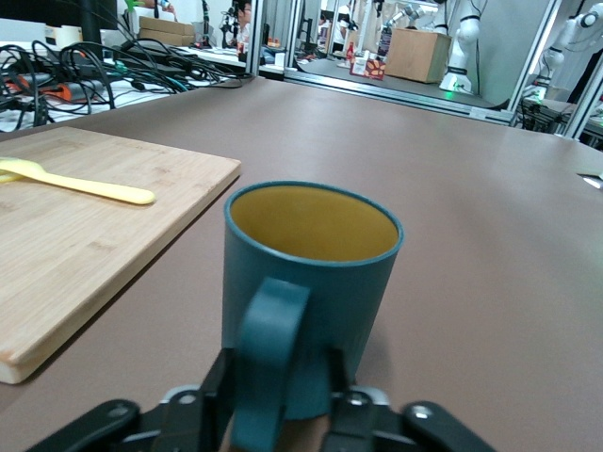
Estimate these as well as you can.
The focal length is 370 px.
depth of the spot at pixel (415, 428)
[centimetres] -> 10.1 centimetres
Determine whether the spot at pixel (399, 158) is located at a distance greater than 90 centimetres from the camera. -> No
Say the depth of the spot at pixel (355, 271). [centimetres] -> 13.1 centimetres
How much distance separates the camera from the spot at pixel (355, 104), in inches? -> 45.3 inches
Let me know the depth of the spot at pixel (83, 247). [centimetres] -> 24.9 centimetres
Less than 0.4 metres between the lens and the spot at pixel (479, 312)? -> Yes
